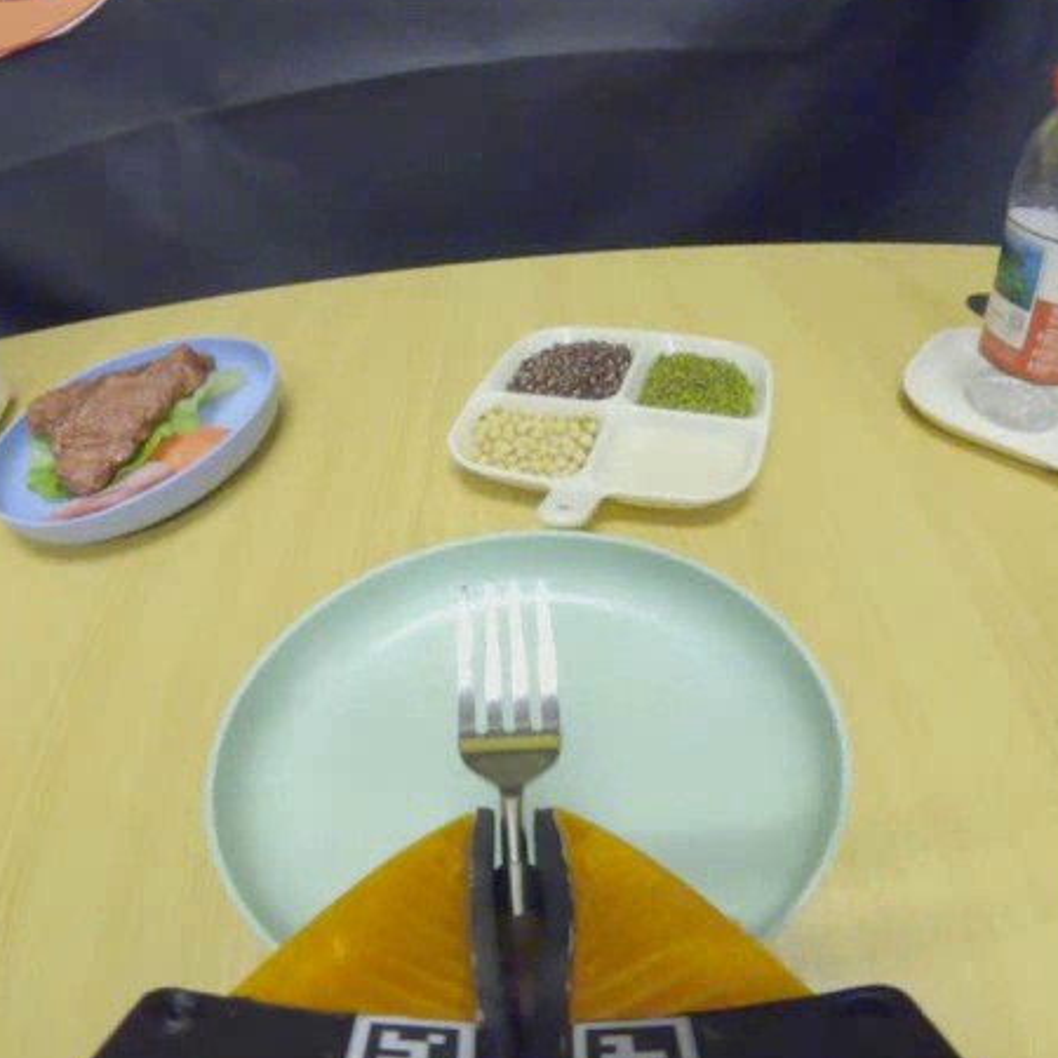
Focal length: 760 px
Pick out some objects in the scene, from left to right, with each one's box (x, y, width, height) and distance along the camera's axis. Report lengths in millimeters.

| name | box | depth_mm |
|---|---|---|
| steak | [31, 346, 183, 150] | 397 |
| light green plate | [207, 531, 642, 412] | 240 |
| white divided tray | [449, 327, 325, 200] | 371 |

